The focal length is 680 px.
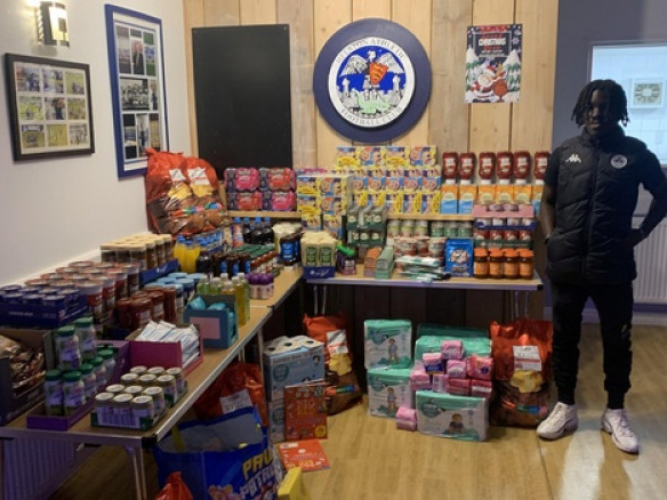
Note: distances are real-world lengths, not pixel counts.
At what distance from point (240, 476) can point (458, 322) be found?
225cm

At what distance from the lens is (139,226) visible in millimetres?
3668

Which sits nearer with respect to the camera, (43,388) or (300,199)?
(43,388)

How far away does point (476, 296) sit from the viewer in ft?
13.8

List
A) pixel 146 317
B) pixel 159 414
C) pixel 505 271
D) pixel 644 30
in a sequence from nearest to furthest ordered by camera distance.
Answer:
1. pixel 159 414
2. pixel 146 317
3. pixel 505 271
4. pixel 644 30

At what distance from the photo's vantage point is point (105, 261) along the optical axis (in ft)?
9.90

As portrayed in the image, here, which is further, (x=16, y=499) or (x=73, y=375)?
(x=16, y=499)

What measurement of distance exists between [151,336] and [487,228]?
2.02 metres

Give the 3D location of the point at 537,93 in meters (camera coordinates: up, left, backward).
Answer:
(0.90, -1.17, -3.91)

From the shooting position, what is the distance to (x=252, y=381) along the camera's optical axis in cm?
311

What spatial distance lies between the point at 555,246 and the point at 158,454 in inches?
80.2

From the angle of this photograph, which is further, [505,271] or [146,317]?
[505,271]

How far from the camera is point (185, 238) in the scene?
3589 mm

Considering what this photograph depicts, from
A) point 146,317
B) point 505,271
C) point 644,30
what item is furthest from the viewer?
point 644,30

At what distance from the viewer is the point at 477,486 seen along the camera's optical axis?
9.76ft

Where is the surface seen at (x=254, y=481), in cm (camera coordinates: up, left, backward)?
(-81, 28, -238)

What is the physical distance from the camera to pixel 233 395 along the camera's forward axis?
3.02 metres

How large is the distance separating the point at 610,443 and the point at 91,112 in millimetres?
2959

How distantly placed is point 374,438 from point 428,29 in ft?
7.69

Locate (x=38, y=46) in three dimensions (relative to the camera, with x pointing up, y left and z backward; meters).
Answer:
(0.84, 1.21, -2.76)

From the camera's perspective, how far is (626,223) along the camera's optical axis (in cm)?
312

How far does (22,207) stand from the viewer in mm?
2698

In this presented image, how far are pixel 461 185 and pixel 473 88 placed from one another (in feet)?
1.88
